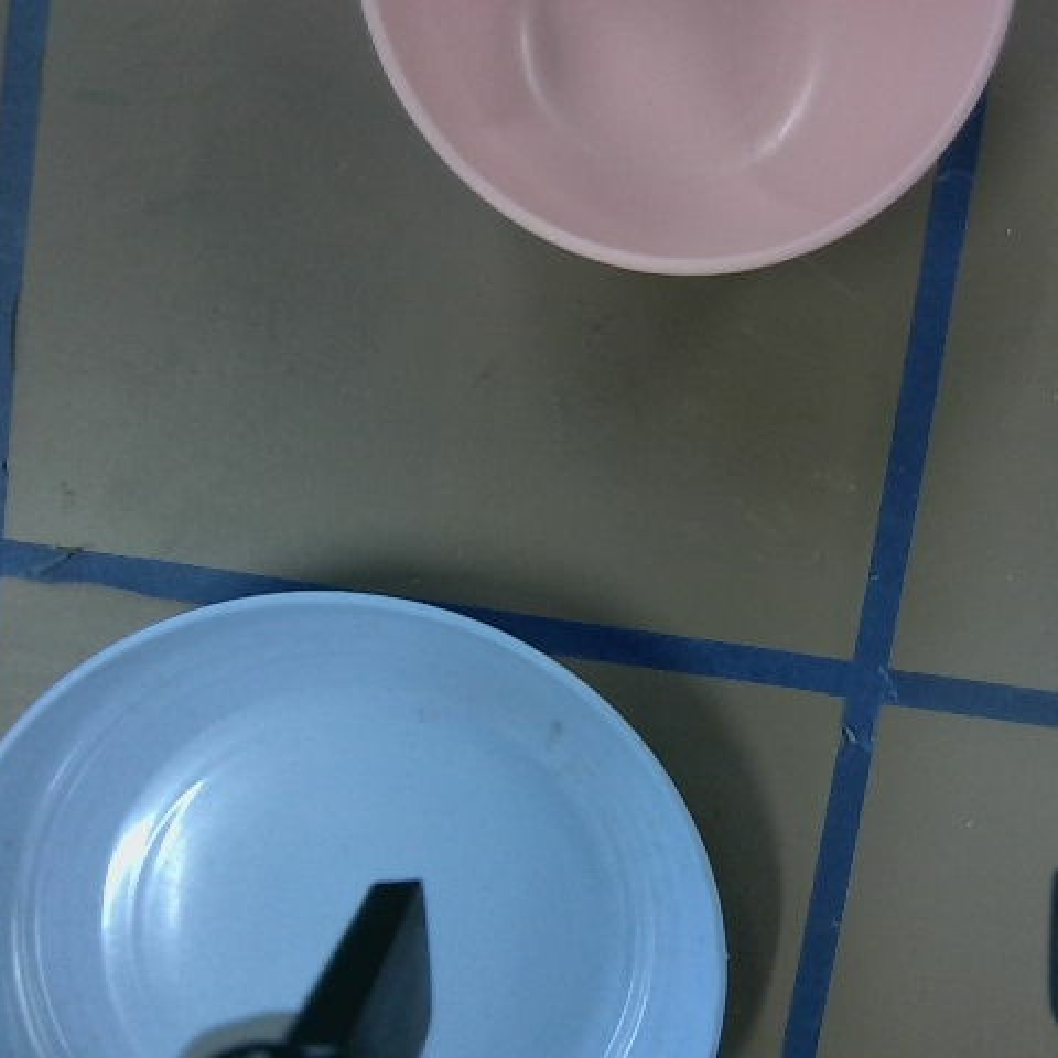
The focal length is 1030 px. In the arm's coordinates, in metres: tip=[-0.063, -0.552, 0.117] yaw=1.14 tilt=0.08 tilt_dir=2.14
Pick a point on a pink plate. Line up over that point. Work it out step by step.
Pink plate: at (688, 137)
Going straight down, the gripper lands at: (683, 723)
Gap right in the picture ≈ 0.003 m
Gap up in the picture ≈ 0.150 m
Picture right, in the arm's axes = (cos(yaw), sin(yaw)) = (cos(1.14), sin(1.14)) = (0.418, 0.909)
Picture up, in the arm's axes = (-sin(yaw), cos(yaw)) = (-0.909, 0.418)
Move = gap right × picture right + gap up × picture up = 0.003 × (0.418, 0.909) + 0.150 × (-0.909, 0.418) = (-0.135, 0.065) m
Target = tip + move = (-0.063, -0.552) + (-0.135, 0.065) = (-0.198, -0.487) m
Distance to move = √((-0.135)² + 0.065²) = 0.150 m
Lined up already (within 0.02 m)? 0.150 ≥ 0.02, so no
